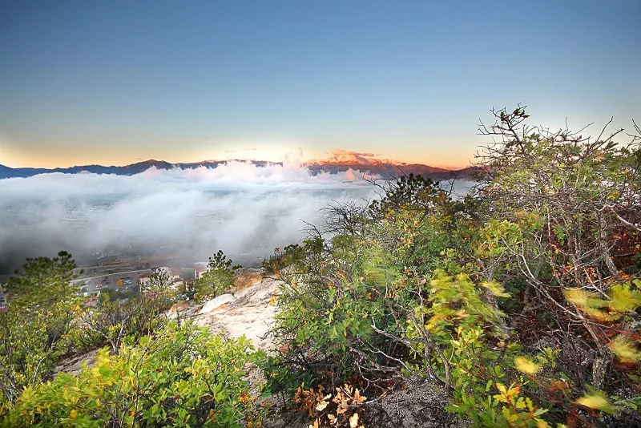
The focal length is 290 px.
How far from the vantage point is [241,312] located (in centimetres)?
1716

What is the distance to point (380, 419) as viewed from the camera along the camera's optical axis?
4.06 meters

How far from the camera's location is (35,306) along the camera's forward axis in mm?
30719

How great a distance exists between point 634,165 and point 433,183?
28.9 ft

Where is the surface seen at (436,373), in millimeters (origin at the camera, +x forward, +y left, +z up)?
(3186, -1267, -1749)

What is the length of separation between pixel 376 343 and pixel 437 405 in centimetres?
177

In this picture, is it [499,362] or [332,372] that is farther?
[332,372]

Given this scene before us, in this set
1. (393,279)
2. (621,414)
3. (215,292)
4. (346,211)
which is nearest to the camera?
(621,414)

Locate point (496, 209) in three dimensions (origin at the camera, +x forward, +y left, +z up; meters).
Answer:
(4.68, -2.83, 0.07)

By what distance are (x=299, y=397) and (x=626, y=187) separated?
5651 millimetres

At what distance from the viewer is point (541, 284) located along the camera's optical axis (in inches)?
96.7

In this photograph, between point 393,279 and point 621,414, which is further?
point 393,279

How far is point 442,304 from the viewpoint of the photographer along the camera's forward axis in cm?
287

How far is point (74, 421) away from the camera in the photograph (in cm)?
254

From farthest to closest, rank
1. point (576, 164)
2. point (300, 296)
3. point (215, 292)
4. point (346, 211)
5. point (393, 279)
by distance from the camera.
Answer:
point (215, 292) > point (346, 211) > point (300, 296) > point (393, 279) > point (576, 164)

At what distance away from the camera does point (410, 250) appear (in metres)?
6.73

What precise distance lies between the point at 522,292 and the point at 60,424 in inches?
297

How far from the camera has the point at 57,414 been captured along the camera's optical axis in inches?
112

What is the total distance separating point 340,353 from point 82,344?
1781 cm

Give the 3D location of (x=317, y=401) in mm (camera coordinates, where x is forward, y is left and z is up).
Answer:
(4867, 47, -3141)

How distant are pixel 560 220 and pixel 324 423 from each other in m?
4.64

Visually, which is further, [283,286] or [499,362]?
[283,286]

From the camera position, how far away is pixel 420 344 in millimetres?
3654
